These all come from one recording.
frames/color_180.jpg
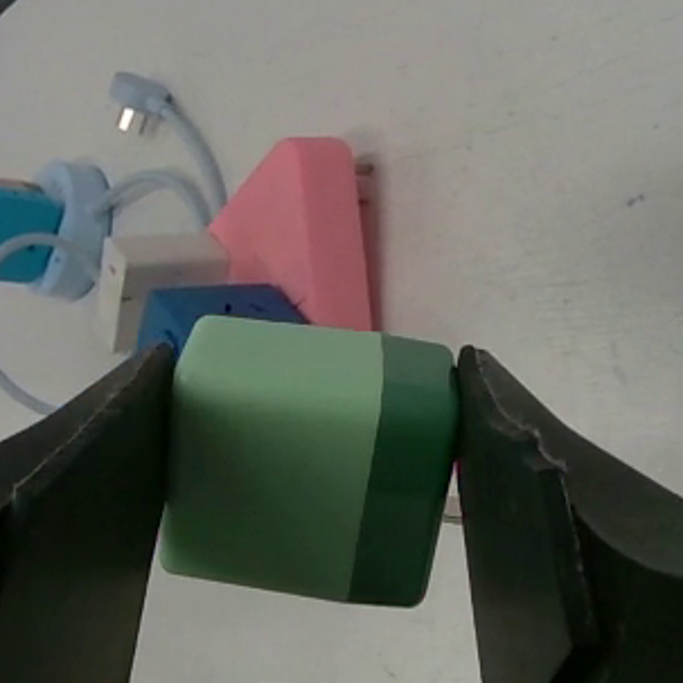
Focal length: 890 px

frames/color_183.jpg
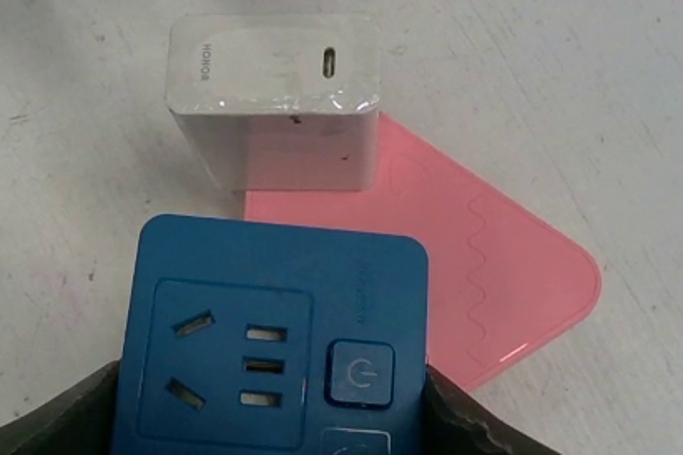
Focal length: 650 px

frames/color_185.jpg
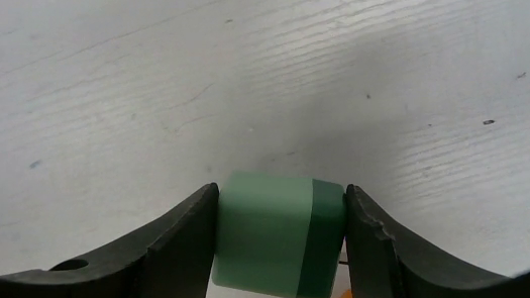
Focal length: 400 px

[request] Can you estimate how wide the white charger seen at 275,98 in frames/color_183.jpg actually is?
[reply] 0.054 m
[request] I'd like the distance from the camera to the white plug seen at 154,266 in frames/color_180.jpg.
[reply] 0.420 m
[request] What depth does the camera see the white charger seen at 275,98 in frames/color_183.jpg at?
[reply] 0.163 m
